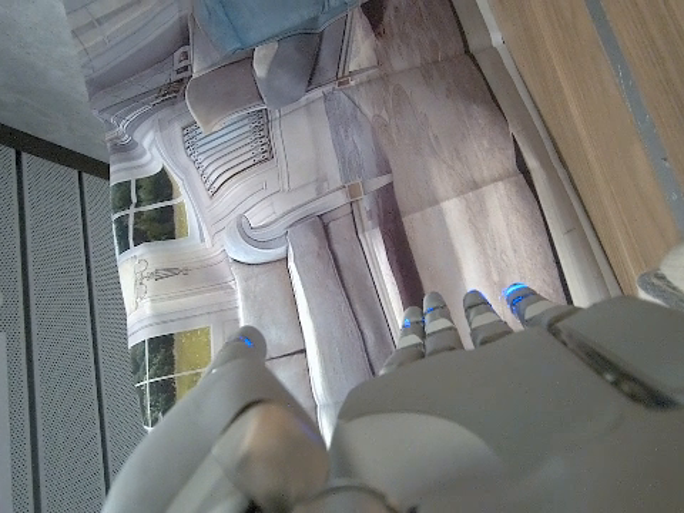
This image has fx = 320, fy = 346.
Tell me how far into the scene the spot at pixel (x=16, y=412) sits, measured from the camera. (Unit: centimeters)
Roughly 102.2 cm.
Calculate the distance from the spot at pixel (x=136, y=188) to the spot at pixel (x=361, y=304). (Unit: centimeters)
About 61.5 cm, straight-line.
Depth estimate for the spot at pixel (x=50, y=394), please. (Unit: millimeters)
It's 1104 mm away.
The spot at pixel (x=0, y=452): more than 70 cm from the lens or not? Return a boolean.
true
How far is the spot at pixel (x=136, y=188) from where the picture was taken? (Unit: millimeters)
766 mm.
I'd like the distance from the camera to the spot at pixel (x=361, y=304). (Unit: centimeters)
Estimated at 47.8 cm.
